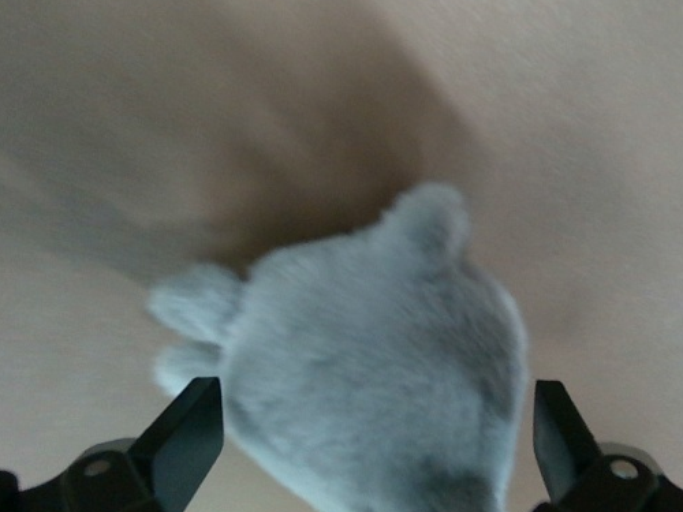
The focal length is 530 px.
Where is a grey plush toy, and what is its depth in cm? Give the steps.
Pixel: (359, 374)
Edges: (234, 441), (527, 334)
Apparent size = √((527 - 234)² + (441 - 334)²) = 312 px
True size ≈ 8.4 cm
Distance = focal length × true size / apparent size = 530 × 8.4 / 312 = 14.3 cm
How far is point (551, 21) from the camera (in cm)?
13.7
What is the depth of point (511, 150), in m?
0.157
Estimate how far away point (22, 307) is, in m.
0.163
